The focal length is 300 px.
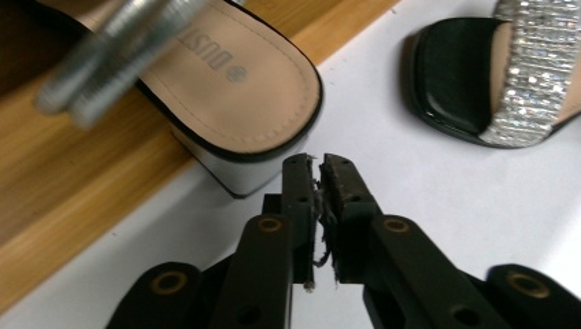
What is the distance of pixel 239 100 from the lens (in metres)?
0.104

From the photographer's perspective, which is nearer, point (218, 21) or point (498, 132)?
point (218, 21)

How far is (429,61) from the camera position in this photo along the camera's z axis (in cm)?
17.6

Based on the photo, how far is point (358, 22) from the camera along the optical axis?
0.618ft

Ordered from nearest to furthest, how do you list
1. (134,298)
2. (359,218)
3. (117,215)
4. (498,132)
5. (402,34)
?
(134,298)
(359,218)
(117,215)
(498,132)
(402,34)

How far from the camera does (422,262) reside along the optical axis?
0.198ft

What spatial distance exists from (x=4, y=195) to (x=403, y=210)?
7.62 inches

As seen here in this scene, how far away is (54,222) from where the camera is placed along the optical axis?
0.413 ft

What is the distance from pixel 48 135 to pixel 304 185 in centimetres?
13.1

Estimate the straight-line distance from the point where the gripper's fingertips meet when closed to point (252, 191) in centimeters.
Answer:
4.6

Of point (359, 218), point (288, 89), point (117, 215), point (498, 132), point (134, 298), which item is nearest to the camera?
point (134, 298)

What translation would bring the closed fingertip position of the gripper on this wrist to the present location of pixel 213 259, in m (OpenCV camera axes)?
(-0.047, 0.038, 0.030)

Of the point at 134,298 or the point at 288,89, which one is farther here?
the point at 288,89

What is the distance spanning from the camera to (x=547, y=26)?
0.157 meters

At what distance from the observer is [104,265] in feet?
0.440

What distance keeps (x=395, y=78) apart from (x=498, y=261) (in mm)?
124

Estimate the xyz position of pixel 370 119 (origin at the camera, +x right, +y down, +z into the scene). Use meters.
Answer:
(0.048, -0.027, 0.177)

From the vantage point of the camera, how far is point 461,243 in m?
0.169

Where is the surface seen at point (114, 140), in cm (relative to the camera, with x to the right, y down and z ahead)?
(-8.6, -1.2, 14.5)

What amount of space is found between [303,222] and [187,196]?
0.087 m

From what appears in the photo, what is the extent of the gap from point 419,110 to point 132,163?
15.7 cm

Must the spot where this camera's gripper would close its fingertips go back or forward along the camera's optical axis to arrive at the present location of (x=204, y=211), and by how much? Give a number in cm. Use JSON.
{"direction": "forward", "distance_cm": 3.4}

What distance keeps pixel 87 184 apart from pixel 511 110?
21.7cm

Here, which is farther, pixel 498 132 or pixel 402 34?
pixel 402 34

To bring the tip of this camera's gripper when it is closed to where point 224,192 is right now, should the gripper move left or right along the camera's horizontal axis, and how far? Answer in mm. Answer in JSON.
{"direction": "left", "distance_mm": 44}

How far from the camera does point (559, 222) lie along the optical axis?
18.5 centimetres

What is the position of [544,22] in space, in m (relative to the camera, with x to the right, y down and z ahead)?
(0.135, -0.076, 0.157)
